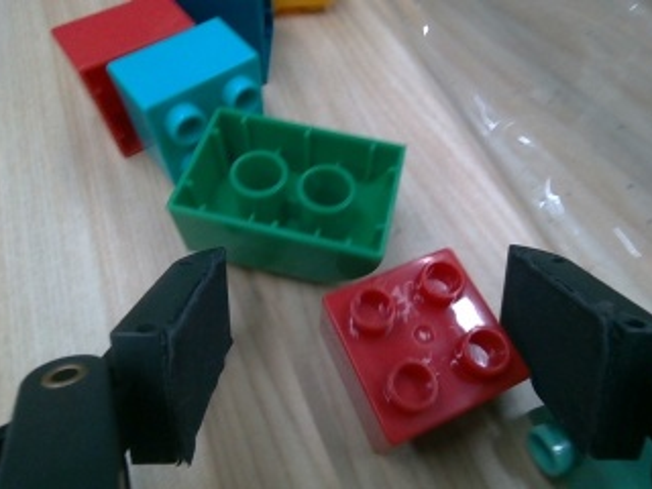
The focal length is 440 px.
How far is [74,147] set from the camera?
0.436 feet

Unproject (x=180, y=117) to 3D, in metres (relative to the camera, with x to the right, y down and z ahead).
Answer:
(-0.034, -0.030, 0.104)

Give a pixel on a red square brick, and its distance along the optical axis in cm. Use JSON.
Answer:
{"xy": [410, 353], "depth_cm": 8.7}

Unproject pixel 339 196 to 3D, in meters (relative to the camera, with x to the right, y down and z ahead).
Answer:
(0.003, -0.011, 0.107)

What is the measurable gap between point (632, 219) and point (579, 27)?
8.9cm

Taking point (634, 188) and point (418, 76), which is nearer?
point (634, 188)

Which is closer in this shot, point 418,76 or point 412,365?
point 412,365

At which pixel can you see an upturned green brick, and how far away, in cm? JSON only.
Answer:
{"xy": [292, 210], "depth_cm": 10.7}

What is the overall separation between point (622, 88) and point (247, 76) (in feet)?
0.433

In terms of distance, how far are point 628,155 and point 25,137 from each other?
0.187 meters

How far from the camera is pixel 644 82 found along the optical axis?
0.514 ft

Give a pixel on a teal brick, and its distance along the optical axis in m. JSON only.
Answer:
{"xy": [186, 86], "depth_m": 0.104}

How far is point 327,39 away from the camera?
0.161 m

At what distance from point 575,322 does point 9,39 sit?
0.633 feet

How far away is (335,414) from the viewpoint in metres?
0.099

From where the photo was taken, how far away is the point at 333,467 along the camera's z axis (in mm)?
93

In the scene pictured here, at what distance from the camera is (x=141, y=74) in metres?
0.105

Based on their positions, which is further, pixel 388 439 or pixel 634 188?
pixel 634 188

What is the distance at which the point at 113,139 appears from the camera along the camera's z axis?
13.5 centimetres

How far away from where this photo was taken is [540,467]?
0.304 feet
